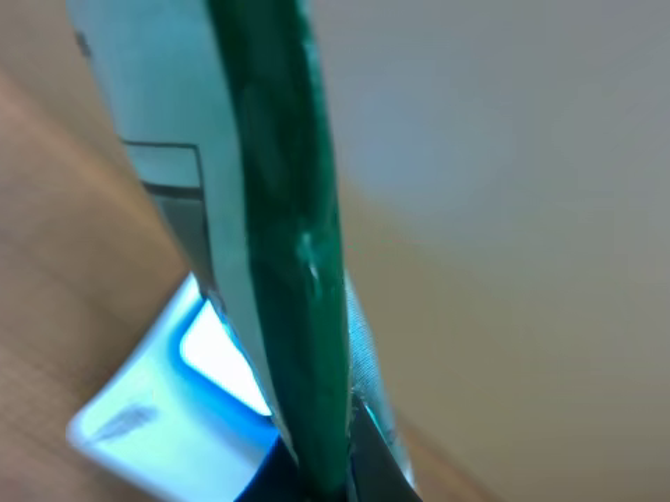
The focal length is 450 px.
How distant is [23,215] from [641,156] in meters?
0.34

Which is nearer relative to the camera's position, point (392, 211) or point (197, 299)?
point (197, 299)

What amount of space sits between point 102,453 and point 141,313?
0.08 metres

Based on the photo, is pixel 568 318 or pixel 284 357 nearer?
pixel 284 357

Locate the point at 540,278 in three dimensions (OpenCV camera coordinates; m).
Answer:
(0.136, 0.018, 0.300)

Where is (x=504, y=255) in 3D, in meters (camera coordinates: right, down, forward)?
(0.110, 0.003, 0.295)

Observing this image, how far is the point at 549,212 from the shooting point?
0.27 metres

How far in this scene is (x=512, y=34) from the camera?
22.5 centimetres

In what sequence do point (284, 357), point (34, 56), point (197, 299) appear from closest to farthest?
point (284, 357), point (197, 299), point (34, 56)

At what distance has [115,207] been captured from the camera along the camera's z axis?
0.977 ft

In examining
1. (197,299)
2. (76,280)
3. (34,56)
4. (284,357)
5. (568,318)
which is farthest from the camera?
(568,318)

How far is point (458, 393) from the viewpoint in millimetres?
375

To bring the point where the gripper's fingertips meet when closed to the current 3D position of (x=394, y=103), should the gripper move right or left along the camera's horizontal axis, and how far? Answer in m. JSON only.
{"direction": "right", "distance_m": 0.035}

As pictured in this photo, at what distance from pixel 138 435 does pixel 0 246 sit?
12.4cm

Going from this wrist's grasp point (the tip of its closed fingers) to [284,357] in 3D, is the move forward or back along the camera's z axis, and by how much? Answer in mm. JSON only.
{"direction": "back", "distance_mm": 25}

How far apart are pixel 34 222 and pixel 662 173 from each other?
35.1 cm

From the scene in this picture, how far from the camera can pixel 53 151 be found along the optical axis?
285mm

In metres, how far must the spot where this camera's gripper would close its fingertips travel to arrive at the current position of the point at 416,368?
0.29

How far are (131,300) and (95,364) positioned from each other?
0.05 meters

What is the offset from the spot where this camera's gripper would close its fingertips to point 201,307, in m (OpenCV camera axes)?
(-0.062, -0.008, 0.121)

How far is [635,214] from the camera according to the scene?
0.27m

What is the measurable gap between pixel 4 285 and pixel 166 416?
0.11m

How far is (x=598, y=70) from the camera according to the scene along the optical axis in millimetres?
228

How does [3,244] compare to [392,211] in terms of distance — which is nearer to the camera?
[3,244]

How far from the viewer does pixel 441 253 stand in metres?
0.30

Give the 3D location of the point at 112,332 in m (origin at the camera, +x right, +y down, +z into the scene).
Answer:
(-0.124, 0.046, 0.250)

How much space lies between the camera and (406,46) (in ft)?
0.78
